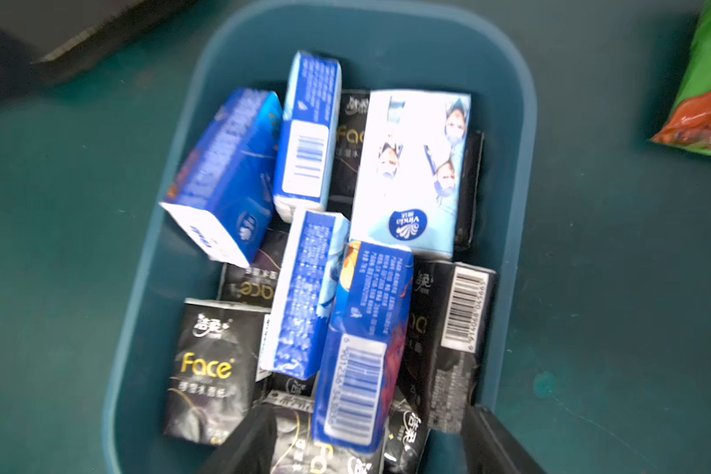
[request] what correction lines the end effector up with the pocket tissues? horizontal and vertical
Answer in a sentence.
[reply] Shift it 2.5 cm right and 5.9 cm up.
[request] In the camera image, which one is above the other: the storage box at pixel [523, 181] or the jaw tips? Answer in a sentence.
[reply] In the camera image, the storage box at pixel [523, 181] is above the jaw tips.
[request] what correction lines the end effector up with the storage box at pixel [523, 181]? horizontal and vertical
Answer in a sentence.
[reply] Shift it 7.1 cm right and 5.8 cm up.
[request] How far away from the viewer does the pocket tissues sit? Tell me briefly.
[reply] Close to 14.8 cm.
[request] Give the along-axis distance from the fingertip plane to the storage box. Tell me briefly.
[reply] Roughly 6.8 cm.
